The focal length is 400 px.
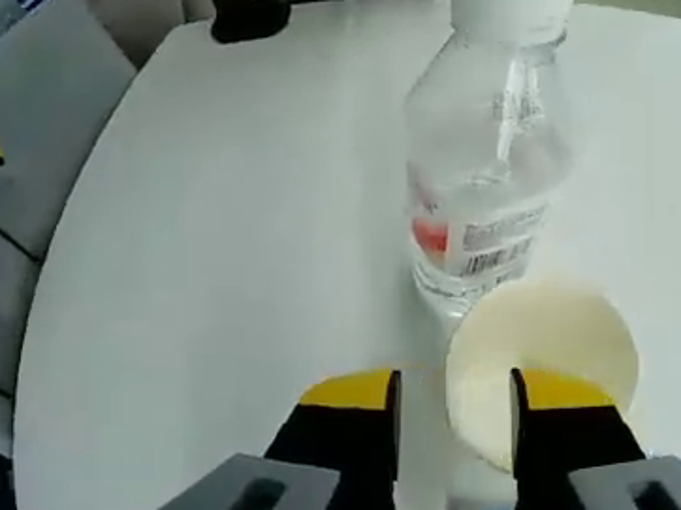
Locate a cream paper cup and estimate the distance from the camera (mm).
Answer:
(546, 349), 119 mm

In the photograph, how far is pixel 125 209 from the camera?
0.970ft

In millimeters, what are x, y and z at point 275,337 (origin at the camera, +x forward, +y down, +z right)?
(223, 47, -38)

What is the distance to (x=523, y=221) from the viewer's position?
4.91 inches

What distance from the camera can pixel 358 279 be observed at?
23.3 centimetres

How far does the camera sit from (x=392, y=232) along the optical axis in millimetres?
244

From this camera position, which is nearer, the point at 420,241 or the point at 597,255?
the point at 420,241

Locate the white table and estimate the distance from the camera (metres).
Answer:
[200, 260], 0.259 metres

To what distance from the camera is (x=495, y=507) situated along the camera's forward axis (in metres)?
0.156

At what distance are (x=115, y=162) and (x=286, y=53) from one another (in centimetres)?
20.7

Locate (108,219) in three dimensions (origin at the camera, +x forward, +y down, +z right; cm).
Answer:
(29.5, -2.0, -20.0)

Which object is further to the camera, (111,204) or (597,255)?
(111,204)

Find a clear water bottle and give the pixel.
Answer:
[484,183]

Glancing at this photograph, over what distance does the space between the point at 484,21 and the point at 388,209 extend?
17.8 centimetres

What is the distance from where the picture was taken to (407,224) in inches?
9.66

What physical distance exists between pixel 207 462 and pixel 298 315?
10.4 centimetres

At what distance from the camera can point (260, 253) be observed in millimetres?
254

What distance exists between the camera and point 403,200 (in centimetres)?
25.6

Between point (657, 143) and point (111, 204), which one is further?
point (111, 204)

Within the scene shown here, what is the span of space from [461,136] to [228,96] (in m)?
0.306
